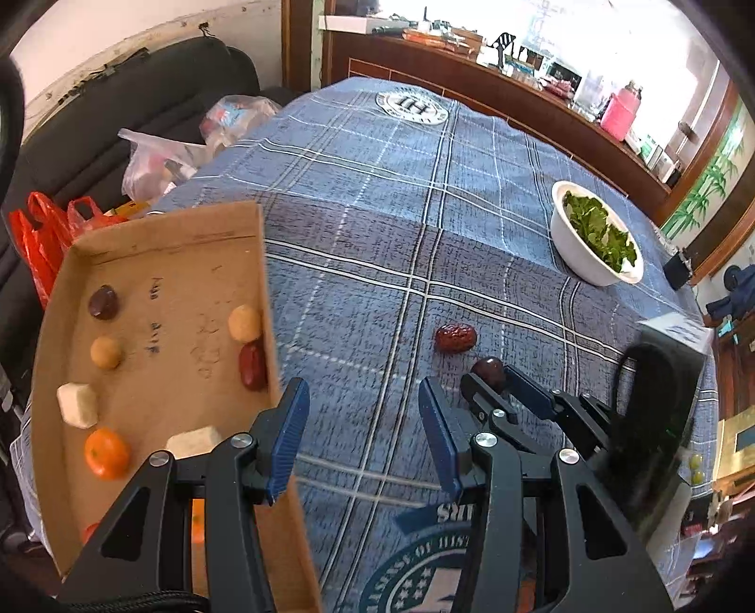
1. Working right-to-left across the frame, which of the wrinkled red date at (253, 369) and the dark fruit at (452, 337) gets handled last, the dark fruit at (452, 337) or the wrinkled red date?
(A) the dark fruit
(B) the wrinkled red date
B
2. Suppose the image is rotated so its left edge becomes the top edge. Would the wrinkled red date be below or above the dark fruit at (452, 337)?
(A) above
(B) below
A
